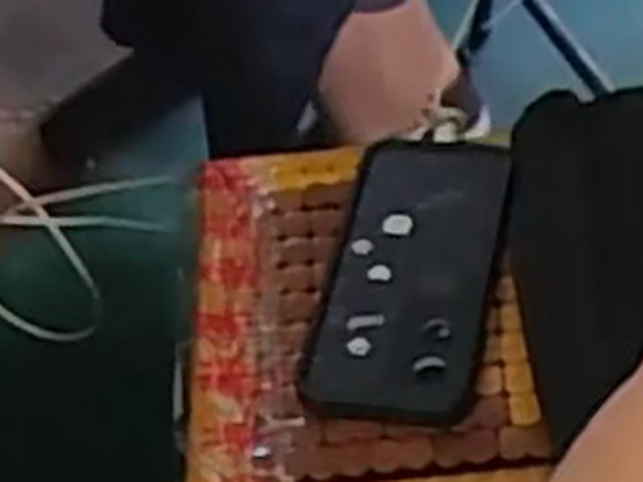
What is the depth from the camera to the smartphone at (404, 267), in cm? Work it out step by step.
Edges: (434, 142), (381, 423)
True span across the line of sight ~ 14.1 cm
Span in pixels = sqrt((434 - 381)**2 + (423 - 142)**2) = 286 px
Focal length ~ 1410 px
Depth = focal length * true span / span in pixels = 1410 * 14.1 / 286 = 69.5 cm
